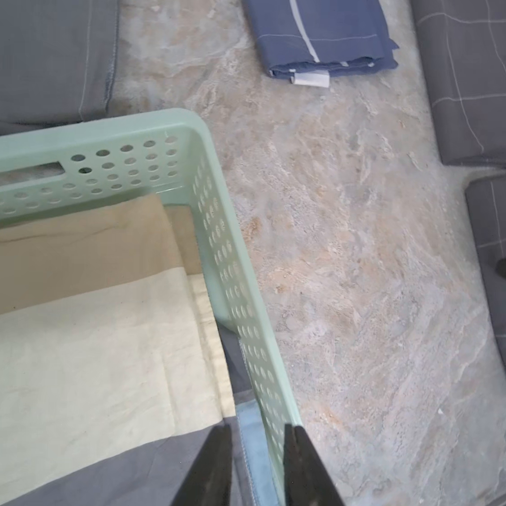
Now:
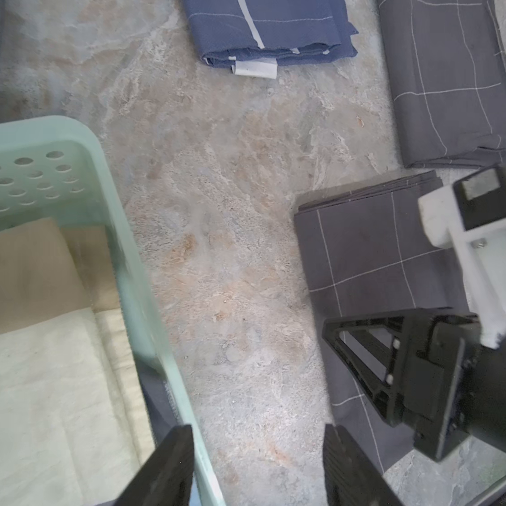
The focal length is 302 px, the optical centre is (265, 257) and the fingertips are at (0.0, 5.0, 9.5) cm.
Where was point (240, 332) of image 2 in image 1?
[297, 304]
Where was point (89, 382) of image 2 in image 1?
[184, 327]
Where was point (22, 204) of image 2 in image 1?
[132, 184]
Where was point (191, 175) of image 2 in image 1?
[257, 167]
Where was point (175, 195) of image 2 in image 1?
[244, 184]
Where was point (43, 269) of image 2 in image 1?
[150, 234]
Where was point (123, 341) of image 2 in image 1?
[205, 301]
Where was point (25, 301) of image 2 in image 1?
[137, 258]
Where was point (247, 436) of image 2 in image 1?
[304, 397]
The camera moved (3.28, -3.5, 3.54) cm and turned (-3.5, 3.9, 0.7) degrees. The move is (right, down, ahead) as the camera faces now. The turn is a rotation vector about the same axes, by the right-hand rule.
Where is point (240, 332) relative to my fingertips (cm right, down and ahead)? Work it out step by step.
Same point in image 1: (297, 304)
Lens distortion: small
Without the rotation = (297, 304) rotated by (3.5, -3.9, -0.7) degrees = (277, 285)
Parallax in y = 285 - 332 = -47 px
Pixels from centre = 285 - 257 = 28 px
Depth = (focal length * move down - pixels from centre * move ahead) / parallax = (302 * (-3.5) - 28 * 3.54) / (-47) = (-1057 - 99.12) / (-47) = -1156.12 / (-47) = 24.6 cm
Right of the camera: about -2.1 cm
Down from the camera: about 5.7 cm
From the fingertips = (right, down, depth) - fingertips = (-2.1, 5.7, 24.6) - (0.0, 5.0, 9.5) = (-2.1, 0.7, 15.1) cm
Would the fingertips close on that exact spot? no
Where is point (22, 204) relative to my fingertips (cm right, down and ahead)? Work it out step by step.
Same point in image 1: (132, 184)
Lens distortion: small
Without the rotation = (132, 184) rotated by (3.5, -3.9, -0.7) degrees = (103, 163)
Parallax in x = 103 - 22 = 81 px
Pixels from centre = 103 - 265 = -162 px
Depth = (focal length * move right - pixels from centre * move ahead) / parallax = (302 * 3.28 - (-162) * 3.54) / 81 = (990.56 - (-573.48)) / 81 = 1564.04 / 81 = 19.3 cm
Right of the camera: about -15.6 cm
Down from the camera: about -3.2 cm
From the fingertips = (right, down, depth) - fingertips = (-15.6, -3.2, 19.3) - (0.0, 5.0, 9.5) = (-15.6, -8.2, 9.8) cm
Would the fingertips close on that exact spot? no
